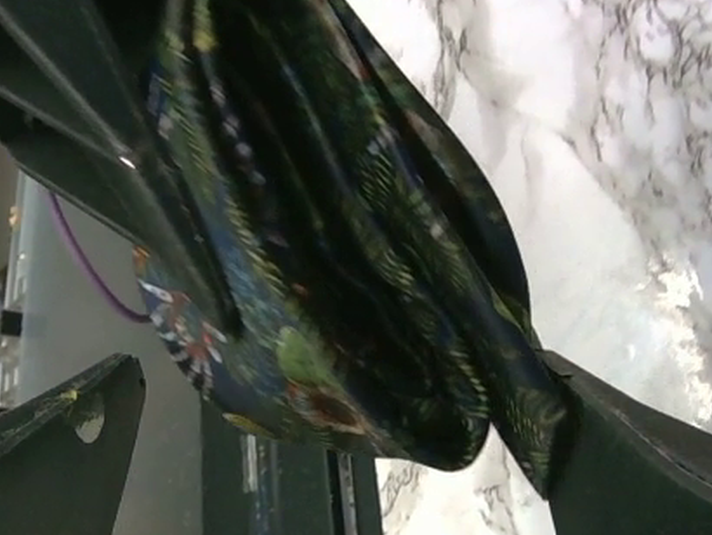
**Question:** How far is the surface at [414, 478] from where the picture was taken?
[a] 120.1 inches [b] 13.1 inches [c] 57.4 inches [d] 27.4 inches
**Answer:** [b]

**Question:** The surface at [429, 450] vs the surface at [679, 513]: how much deeper into the scene is the first?
[a] 0.7 inches [b] 1.5 inches
**Answer:** [b]

**Question:** distance from camera to the surface at [87, 183]?
[a] 6.1 inches [b] 2.1 inches [c] 2.9 inches [d] 4.2 inches
**Answer:** [a]

**Question:** How much is the distance from the surface at [495, 370] to the surface at [698, 447]?
[a] 1.4 inches [b] 0.8 inches
**Answer:** [a]

**Question:** Using depth, how far is the surface at [429, 450] from the surface at [87, 183]?
[a] 1.7 inches [b] 3.8 inches
**Answer:** [b]

**Question:** How far from the camera would you say the surface at [698, 447] is?
[a] 2.1 inches [b] 0.8 inches [c] 1.3 inches [d] 3.5 inches
**Answer:** [d]

